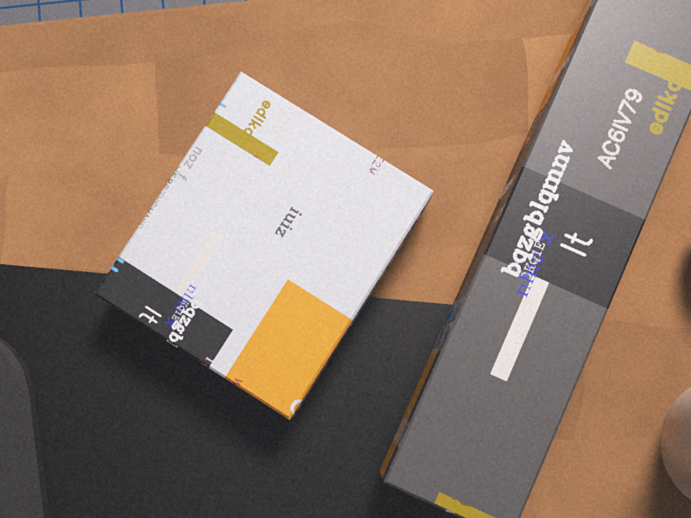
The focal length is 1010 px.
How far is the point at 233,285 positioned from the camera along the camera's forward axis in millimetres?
325

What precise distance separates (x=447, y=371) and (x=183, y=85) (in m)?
0.142

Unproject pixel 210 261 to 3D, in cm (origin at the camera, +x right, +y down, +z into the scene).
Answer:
(-4.4, 0.1, 32.6)

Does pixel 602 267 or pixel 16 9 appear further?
pixel 16 9

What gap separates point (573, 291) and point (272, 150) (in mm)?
107

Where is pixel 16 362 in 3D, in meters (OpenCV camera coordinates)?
(-0.111, 0.035, 0.341)

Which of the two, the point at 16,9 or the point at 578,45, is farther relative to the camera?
the point at 16,9

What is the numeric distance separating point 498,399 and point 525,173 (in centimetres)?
7.1

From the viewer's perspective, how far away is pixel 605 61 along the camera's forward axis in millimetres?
321

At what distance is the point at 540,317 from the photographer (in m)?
0.312

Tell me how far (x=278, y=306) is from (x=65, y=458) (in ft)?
0.310

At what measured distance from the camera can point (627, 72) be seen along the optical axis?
1.052 ft

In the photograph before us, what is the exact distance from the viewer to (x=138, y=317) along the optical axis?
1.062ft

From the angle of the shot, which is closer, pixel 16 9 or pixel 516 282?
pixel 516 282

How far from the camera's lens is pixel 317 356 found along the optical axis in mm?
322

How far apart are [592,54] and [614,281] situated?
73 mm

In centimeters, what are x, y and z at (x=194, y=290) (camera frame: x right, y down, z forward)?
(-4.9, 1.0, 32.4)

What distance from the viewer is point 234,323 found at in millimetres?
323

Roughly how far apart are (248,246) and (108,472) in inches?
3.70

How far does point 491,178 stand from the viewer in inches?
14.10

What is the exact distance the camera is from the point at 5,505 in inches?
13.16
